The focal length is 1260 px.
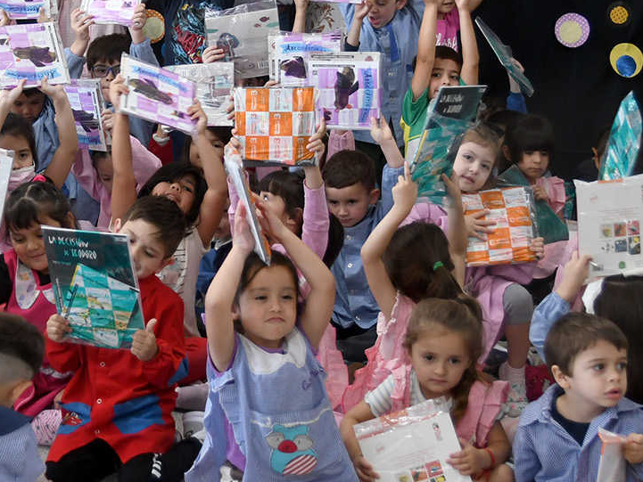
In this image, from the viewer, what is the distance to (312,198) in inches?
155

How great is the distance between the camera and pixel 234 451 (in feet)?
10.4

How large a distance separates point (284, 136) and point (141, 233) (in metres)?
0.69

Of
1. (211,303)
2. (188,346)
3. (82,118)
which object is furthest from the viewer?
(82,118)

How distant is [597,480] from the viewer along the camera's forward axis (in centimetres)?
300

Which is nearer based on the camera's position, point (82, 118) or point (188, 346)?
point (188, 346)

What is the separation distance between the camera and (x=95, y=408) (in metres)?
3.47

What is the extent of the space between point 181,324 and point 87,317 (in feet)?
1.14

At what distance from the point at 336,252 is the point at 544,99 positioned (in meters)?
2.84

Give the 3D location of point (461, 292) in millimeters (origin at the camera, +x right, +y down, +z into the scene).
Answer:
(391, 144, 3678)

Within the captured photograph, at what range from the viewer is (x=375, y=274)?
11.9 ft

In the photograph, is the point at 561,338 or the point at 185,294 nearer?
the point at 561,338

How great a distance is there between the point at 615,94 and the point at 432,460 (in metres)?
4.06

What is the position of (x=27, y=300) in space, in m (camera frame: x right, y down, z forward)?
(-0.90, 0.19, 3.79)

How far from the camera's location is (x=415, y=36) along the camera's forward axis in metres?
5.50

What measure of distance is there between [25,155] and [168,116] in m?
0.57

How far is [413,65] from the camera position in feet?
18.1

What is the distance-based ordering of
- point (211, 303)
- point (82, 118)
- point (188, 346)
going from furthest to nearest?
point (82, 118)
point (188, 346)
point (211, 303)

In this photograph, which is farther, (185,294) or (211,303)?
(185,294)

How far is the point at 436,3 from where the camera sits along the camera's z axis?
5.12 metres

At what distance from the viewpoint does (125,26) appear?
5.01 m

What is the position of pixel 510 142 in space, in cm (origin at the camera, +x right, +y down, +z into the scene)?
(66, -35, 454)

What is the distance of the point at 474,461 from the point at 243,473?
58 cm
